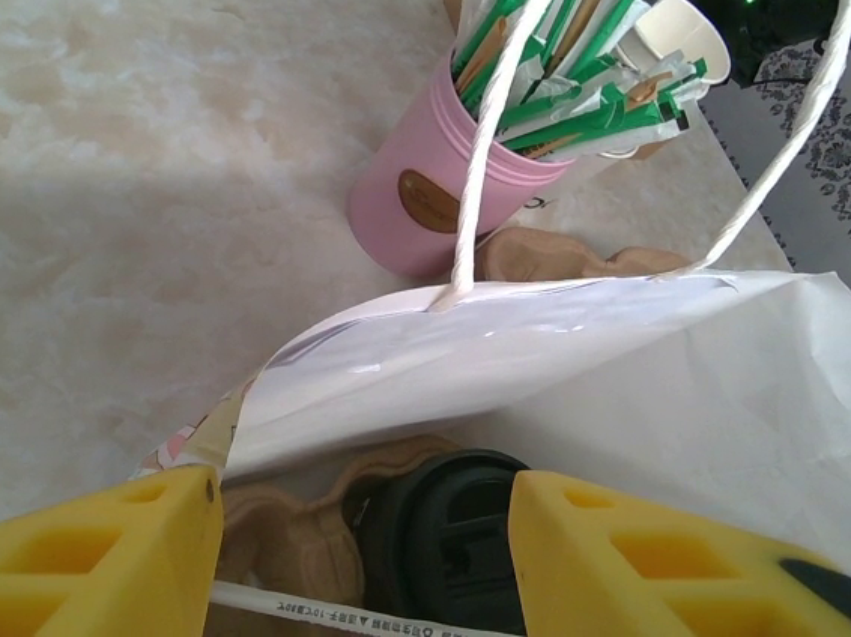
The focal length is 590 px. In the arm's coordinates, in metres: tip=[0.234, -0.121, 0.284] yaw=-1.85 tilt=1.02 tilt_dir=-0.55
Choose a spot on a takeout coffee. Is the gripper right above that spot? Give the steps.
Takeout coffee: at (444, 532)
Going straight down, the gripper lands at: (158, 571)
Offset right in the image ≈ 0.099 m
Offset up in the image ≈ 0.013 m
Image right, in the arm's axes = (cos(yaw), sin(yaw)) = (cos(-1.85), sin(-1.85)) = (-0.276, -0.961)
Image up, in the arm's axes = (-sin(yaw), cos(yaw)) = (0.961, -0.276)
Move = offset right × image right + offset up × image up = 0.099 × (-0.276, -0.961) + 0.013 × (0.961, -0.276) = (-0.015, -0.099) m
Goal = tip + move = (0.234, -0.121) + (-0.015, -0.099) = (0.219, -0.220) m
Distance to move = √((-0.015)² + (-0.099)²) = 0.100 m
Lined up (within 0.02 m)? 0.100 ≥ 0.02, so no
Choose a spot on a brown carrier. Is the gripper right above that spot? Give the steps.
Brown carrier: at (290, 532)
Going straight down, the gripper lands at: (158, 571)
Offset right in the image ≈ 0.060 m
Offset up in the image ≈ 0.019 m
Image right, in the arm's axes = (cos(yaw), sin(yaw)) = (cos(-1.85), sin(-1.85)) = (-0.276, -0.961)
Image up, in the arm's axes = (-sin(yaw), cos(yaw)) = (0.961, -0.276)
Move = offset right × image right + offset up × image up = 0.060 × (-0.276, -0.961) + 0.019 × (0.961, -0.276) = (0.002, -0.063) m
Goal = tip + move = (0.234, -0.121) + (0.002, -0.063) = (0.236, -0.184) m
Distance to move = √(0.002² + (-0.063)²) = 0.063 m
Lined up (within 0.02 m)? 0.063 ≥ 0.02, so no
